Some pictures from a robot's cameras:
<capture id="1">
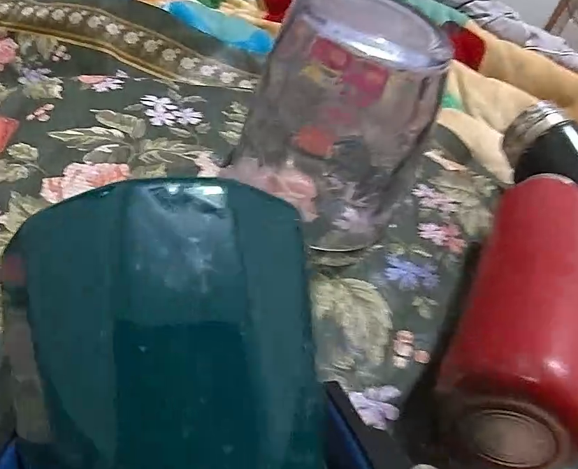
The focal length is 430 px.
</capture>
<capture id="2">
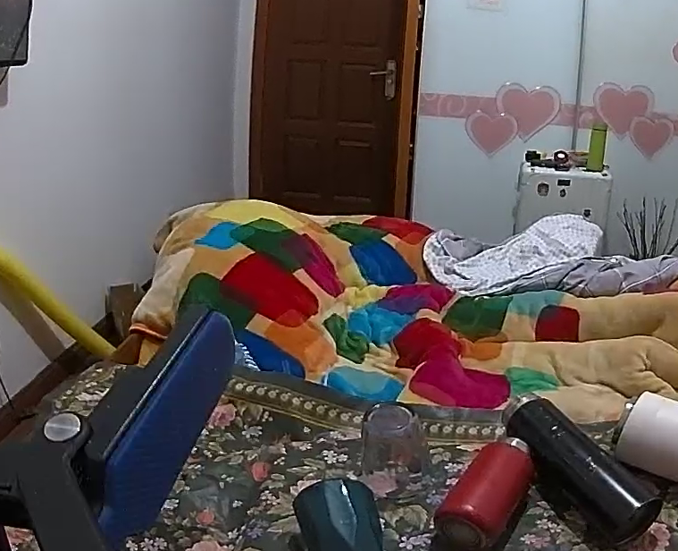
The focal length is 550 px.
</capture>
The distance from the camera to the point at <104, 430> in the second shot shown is 89 millimeters.
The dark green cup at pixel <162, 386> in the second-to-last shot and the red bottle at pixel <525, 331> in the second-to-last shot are 100 millimeters apart.
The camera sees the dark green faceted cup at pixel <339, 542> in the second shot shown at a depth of 412 millimeters.
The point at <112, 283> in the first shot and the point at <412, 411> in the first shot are 115 millimeters apart.
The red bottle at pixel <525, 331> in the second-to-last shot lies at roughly 107 millimeters from the camera.
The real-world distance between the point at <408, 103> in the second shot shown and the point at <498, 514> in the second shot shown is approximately 2009 millimeters.
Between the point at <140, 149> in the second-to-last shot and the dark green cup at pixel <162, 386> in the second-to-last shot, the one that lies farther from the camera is the point at <140, 149> in the second-to-last shot.
